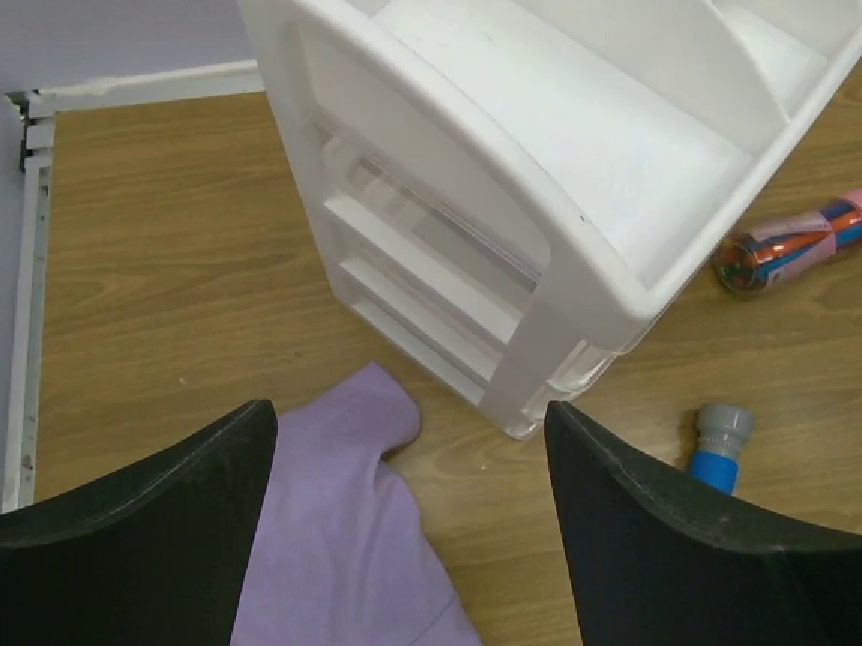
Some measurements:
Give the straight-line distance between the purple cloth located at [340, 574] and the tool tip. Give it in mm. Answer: 209 mm.
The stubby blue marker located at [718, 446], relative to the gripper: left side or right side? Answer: Right.
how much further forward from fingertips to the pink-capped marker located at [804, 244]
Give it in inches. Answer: 8.7 in.
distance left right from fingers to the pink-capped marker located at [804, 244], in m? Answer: Right 0.256 m.
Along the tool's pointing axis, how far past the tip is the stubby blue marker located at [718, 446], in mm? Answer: 102 mm.
